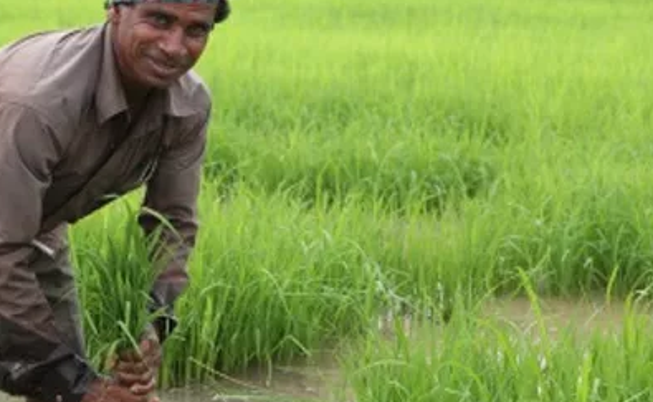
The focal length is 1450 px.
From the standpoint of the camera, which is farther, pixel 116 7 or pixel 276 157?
pixel 276 157

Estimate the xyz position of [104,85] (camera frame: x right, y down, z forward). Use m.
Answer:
(-0.40, -0.21, 2.61)

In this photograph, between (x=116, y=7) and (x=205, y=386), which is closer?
(x=116, y=7)

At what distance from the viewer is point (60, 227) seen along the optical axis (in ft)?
10.5

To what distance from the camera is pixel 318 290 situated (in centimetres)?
398

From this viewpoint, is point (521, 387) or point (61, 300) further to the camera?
point (61, 300)

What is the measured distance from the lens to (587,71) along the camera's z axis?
299 inches

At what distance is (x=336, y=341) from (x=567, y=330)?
3.86 ft

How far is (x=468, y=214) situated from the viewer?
15.2ft

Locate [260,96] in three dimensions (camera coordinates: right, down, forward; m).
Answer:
(-0.31, -0.48, 6.70)

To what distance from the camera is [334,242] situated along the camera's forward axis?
4.11 meters

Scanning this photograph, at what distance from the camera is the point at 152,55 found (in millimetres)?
2563

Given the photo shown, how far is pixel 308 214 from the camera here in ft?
14.9

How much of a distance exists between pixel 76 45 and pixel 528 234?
7.38ft

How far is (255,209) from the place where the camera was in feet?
14.5

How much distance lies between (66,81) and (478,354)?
1001 millimetres

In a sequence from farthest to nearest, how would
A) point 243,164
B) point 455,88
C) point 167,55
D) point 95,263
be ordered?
point 455,88
point 243,164
point 95,263
point 167,55

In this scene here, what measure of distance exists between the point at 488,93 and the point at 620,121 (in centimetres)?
69

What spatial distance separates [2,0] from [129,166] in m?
10.7

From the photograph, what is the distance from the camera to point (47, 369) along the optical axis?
2704mm

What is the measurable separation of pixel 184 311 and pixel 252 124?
245 centimetres

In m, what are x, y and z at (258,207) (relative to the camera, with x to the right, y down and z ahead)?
(-0.21, 0.02, 4.40)

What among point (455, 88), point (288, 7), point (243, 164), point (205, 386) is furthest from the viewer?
point (288, 7)
